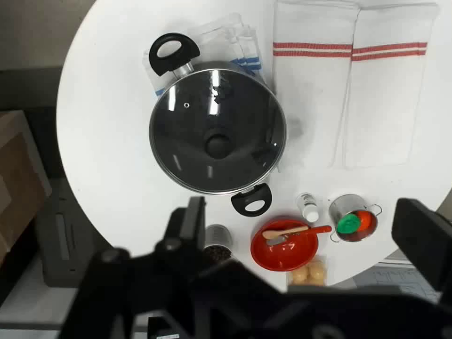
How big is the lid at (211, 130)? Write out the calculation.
Real size ≈ 24.2 cm
Opposite edges: (149, 131), (284, 129)
Size in pixels = √((284 - 149)² + (131 - 129)²) = 135 px
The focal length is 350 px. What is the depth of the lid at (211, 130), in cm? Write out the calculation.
Distance = focal length × real size / size in pixels = 350 × 24.2 / 135 = 62.7 cm
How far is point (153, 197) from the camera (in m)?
0.82
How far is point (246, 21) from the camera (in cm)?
63.4
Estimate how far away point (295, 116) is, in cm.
72.5
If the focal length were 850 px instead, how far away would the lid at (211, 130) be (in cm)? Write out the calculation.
Distance = focal length × real size / size in pixels = 850 × 24.2 / 135 = 152.4 cm
